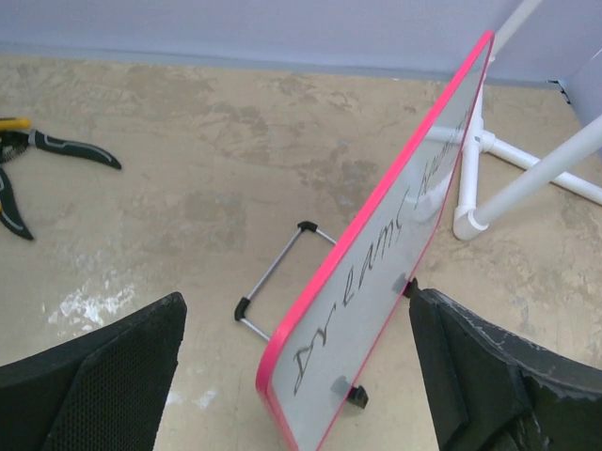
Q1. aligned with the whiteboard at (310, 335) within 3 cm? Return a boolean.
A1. False

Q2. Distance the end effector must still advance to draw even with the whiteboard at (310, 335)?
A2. It's 18 mm.

